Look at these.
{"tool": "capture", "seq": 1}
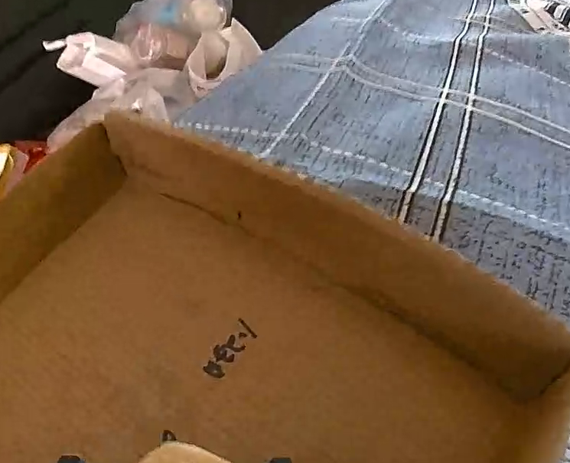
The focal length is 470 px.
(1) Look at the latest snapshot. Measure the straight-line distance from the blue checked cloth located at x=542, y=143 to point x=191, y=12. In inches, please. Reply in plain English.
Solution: From the blue checked cloth located at x=542, y=143 to point x=191, y=12 it is 31.1 inches.
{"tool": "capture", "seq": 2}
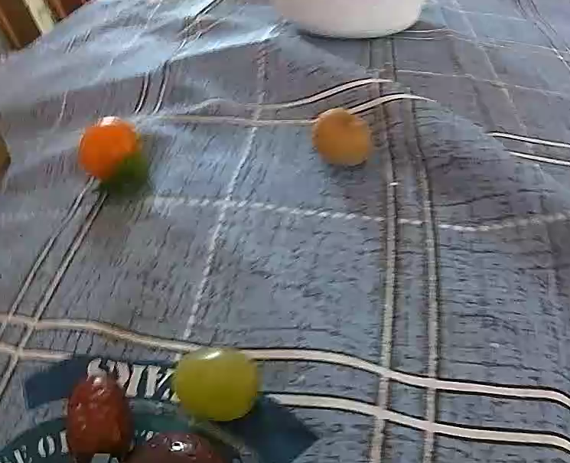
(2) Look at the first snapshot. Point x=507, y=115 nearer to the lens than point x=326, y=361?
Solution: No
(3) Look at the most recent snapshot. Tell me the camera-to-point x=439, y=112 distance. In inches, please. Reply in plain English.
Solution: Along the camera's viewing axis, point x=439, y=112 is 8.2 inches out.
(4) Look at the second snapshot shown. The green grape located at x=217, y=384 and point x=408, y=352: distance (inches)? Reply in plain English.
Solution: The estimated distance from point x=408, y=352 to the green grape located at x=217, y=384 is 2.4 inches.
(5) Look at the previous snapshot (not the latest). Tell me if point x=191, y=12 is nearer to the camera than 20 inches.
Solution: No
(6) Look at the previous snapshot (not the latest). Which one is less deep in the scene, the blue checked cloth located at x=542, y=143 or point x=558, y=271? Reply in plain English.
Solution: Weighing the blue checked cloth located at x=542, y=143 against point x=558, y=271 for camera distance, the nearer is point x=558, y=271.
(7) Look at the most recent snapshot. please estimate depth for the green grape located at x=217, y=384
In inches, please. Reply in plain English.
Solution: The range from the camera to the green grape located at x=217, y=384 is 4.9 inches.
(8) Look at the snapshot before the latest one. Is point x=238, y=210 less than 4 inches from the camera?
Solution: No
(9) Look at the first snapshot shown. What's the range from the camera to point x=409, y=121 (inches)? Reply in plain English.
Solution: The depth of point x=409, y=121 is 9.4 inches.
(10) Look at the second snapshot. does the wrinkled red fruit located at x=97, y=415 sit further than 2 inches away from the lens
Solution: Yes
